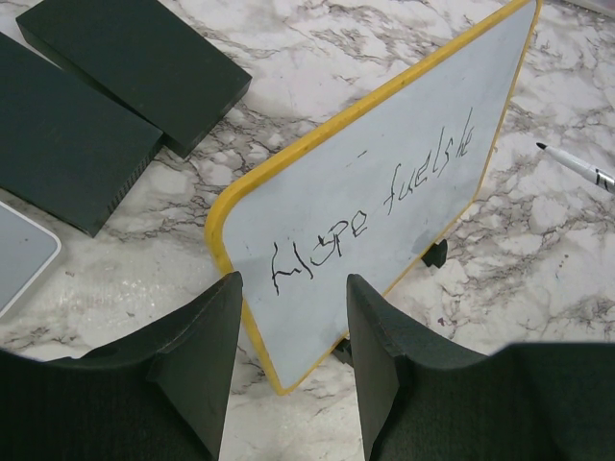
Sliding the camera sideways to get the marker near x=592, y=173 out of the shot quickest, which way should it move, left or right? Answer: left
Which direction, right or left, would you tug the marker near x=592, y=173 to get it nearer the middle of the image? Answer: left
